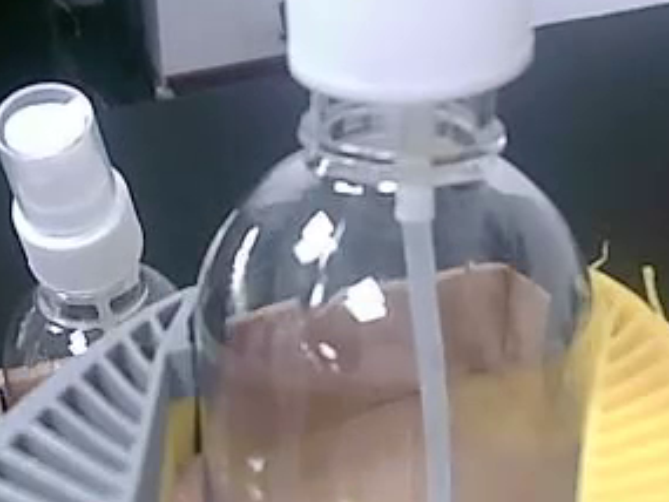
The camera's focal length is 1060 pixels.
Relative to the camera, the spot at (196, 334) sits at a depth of 11.6cm.
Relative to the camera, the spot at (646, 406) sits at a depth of 10.5cm.
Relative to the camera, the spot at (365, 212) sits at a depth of 10.6cm.
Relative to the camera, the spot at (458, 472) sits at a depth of 10.8cm.
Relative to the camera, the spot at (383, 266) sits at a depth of 10.5cm.
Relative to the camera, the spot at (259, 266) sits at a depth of 11.0cm.
